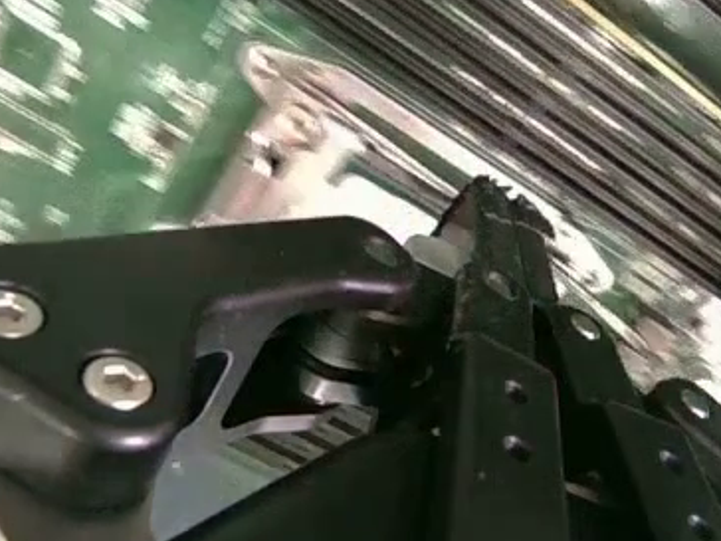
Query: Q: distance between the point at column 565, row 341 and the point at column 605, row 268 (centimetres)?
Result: I'd say 8.5 cm.
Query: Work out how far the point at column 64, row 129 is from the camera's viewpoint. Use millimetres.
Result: Estimated at 194 mm.
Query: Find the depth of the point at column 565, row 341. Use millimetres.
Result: The depth is 114 mm.
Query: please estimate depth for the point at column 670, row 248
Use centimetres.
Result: Its depth is about 18.5 cm.
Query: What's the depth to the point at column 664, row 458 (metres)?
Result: Maybe 0.090 m.
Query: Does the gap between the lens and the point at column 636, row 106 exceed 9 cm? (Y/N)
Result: Y
